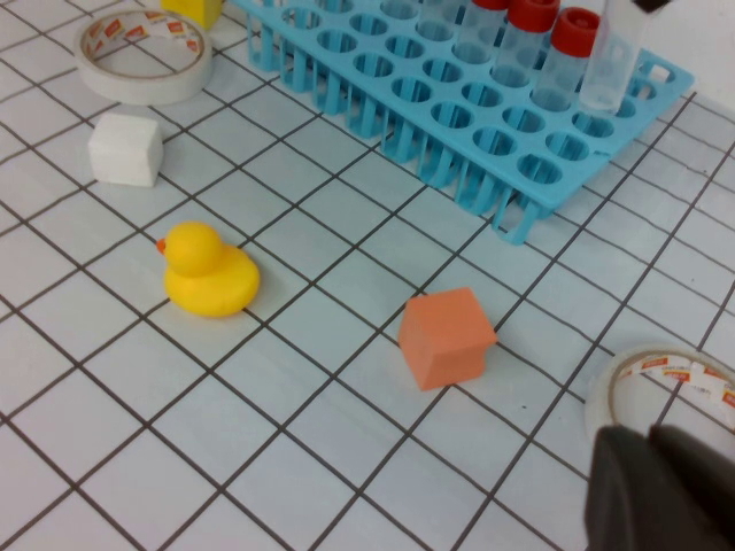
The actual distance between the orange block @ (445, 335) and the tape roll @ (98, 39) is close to 34.6 centimeters.
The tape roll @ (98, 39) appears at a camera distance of 50.3 centimeters.
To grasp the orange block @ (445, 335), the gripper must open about 5.0 centimeters.
